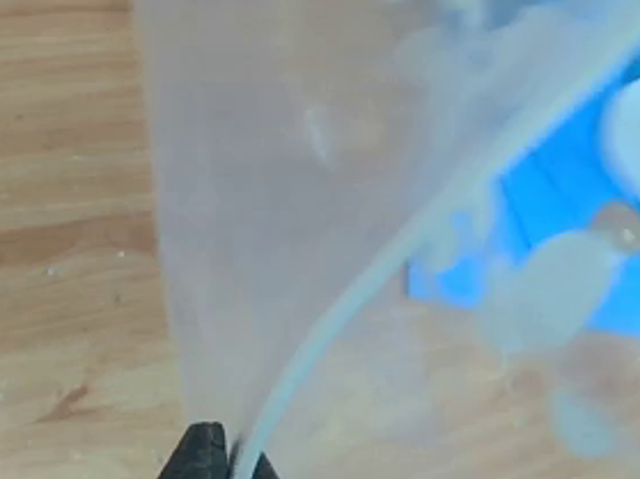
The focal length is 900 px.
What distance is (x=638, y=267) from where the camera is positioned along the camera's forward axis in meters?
0.493

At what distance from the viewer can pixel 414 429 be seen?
0.414 meters

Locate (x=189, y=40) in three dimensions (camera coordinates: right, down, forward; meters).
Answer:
(-0.055, -0.083, 0.383)

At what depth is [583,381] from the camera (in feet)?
1.541

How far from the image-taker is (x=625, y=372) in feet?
1.589

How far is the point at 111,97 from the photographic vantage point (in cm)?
35.8

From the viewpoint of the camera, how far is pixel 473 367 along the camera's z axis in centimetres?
43.5

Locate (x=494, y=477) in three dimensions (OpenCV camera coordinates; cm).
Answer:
(8.4, 11.6, 43.4)

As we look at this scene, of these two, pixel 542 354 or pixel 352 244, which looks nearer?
pixel 352 244

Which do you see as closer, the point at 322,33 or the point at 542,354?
the point at 322,33

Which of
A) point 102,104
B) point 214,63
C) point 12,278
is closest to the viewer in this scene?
point 12,278

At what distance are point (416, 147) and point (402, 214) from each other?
3.2 cm

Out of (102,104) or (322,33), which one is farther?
(322,33)

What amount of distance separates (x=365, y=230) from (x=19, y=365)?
0.168 metres

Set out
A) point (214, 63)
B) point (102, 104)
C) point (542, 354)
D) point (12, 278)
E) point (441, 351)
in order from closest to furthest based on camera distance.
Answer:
1. point (12, 278)
2. point (102, 104)
3. point (214, 63)
4. point (441, 351)
5. point (542, 354)

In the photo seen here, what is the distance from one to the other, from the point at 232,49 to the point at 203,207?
2.75 inches

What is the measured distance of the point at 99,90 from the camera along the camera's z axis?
1.167 feet

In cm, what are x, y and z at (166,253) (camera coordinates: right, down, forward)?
(-6.3, 0.6, 36.5)

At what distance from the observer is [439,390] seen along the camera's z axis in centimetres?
42.3

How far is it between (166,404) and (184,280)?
52mm

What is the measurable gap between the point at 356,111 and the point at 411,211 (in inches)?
2.07

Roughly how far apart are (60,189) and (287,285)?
10.8 cm

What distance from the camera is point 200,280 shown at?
37.4 cm
